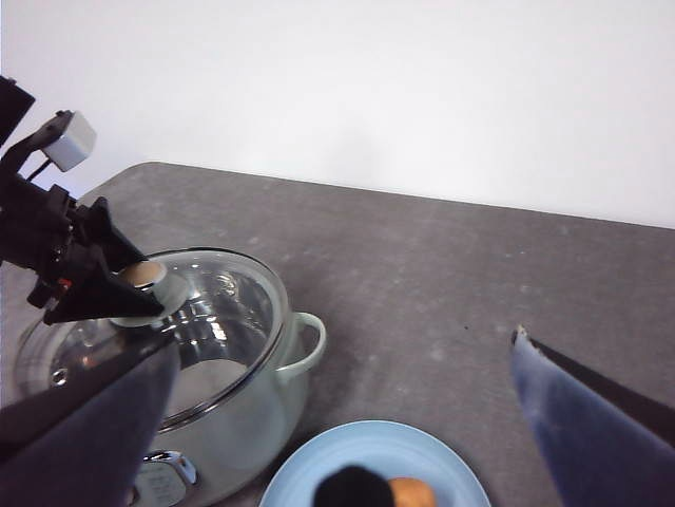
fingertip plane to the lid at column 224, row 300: 0.36 m
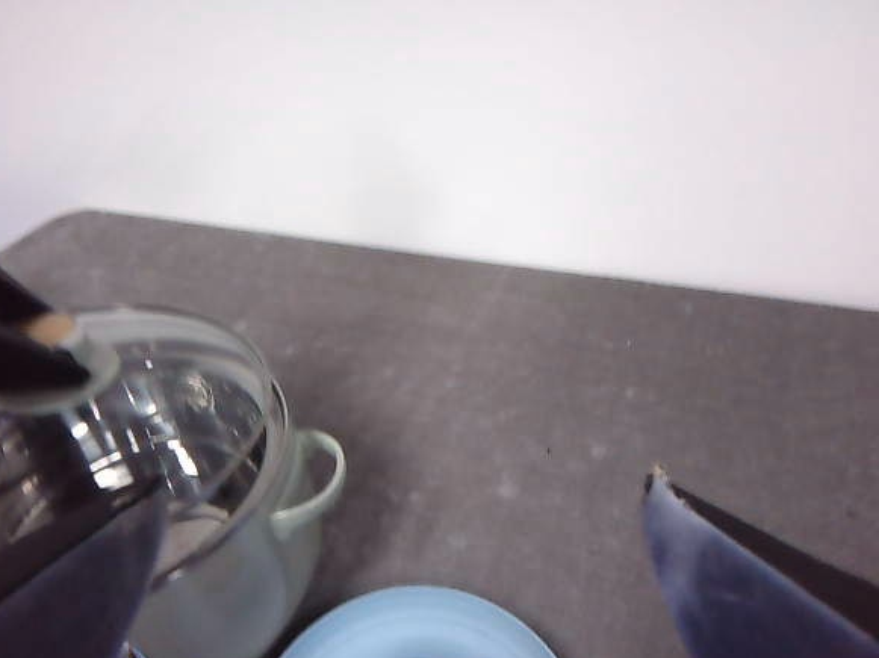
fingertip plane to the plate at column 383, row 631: 0.24 m
